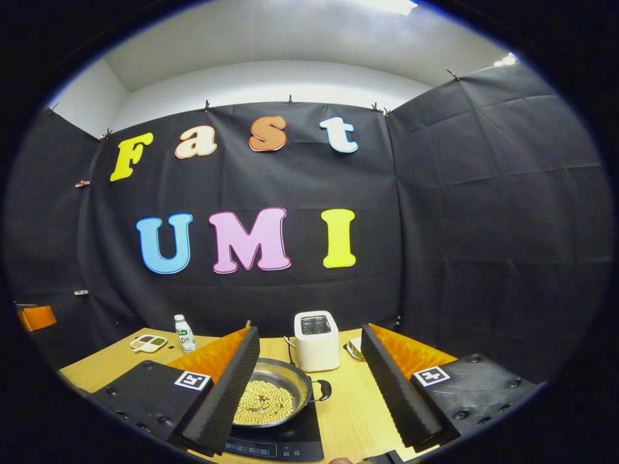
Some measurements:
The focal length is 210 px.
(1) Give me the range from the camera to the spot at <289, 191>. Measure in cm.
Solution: 100.9
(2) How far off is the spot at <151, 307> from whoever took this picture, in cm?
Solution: 81.1
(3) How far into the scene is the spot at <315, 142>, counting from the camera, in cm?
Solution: 106.9
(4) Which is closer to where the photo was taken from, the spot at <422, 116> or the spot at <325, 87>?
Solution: spot at <422, 116>
